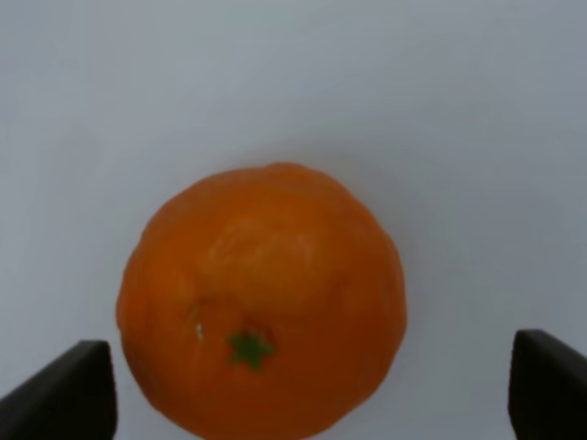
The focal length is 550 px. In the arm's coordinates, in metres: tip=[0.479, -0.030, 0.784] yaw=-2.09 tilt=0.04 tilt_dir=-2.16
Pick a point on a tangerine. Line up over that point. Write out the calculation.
Tangerine: at (261, 306)
Going straight down, the gripper lands at: (313, 366)
Offset right in the picture ≈ -0.011 m
Offset up in the picture ≈ 0.017 m
Picture right, in the arm's axes = (cos(yaw), sin(yaw)) = (cos(-2.09), sin(-2.09)) = (-0.496, -0.868)
Picture up, in the arm's axes = (-sin(yaw), cos(yaw)) = (0.868, -0.496)
Move = offset right × picture right + offset up × picture up = -0.011 × (-0.496, -0.868) + 0.017 × (0.868, -0.496) = (0.020, 0.001) m
Goal = tip + move = (0.479, -0.030) + (0.020, 0.001) = (0.499, -0.029) m
Distance to move = √(0.020² + 0.001²) = 0.02002 m
Already lined up (within 0.02 m)? 0.02002 ≥ 0.02, so no
